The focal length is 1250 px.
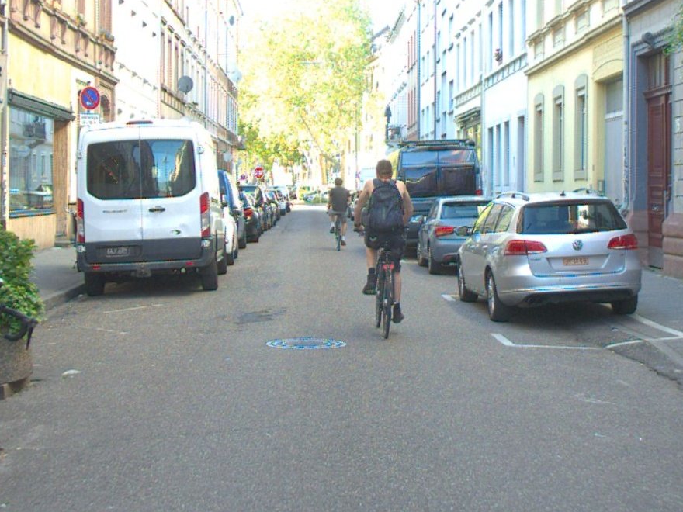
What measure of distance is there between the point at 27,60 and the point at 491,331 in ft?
49.3

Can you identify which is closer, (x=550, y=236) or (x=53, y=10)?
(x=550, y=236)

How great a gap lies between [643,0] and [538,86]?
37.9 ft

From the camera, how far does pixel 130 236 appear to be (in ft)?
60.5

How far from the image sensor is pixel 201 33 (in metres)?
65.8

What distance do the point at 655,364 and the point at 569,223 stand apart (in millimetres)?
3097

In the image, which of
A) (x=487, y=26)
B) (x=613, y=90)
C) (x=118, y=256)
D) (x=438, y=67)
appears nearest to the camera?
(x=118, y=256)

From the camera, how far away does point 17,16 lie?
974 inches

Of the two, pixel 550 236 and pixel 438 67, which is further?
pixel 438 67

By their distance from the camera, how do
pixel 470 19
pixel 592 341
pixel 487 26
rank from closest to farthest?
1. pixel 592 341
2. pixel 487 26
3. pixel 470 19

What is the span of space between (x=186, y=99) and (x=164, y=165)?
42.0m

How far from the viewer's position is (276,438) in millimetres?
7635

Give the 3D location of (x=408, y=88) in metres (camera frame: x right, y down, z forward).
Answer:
(4.12, -9.87, 76.89)

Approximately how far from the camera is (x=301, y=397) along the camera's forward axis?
29.7ft

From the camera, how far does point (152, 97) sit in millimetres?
46023

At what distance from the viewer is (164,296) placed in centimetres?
1835

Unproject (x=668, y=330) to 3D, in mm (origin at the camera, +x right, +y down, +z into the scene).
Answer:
(3527, 757, 13491)

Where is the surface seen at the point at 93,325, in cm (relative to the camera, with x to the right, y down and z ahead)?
(-290, 77, 1477)

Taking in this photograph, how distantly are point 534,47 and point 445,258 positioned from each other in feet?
38.4

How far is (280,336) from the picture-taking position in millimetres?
12730

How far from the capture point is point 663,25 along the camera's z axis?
21000 mm

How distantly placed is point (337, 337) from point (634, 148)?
12.0 metres

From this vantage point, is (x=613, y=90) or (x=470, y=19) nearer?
(x=613, y=90)
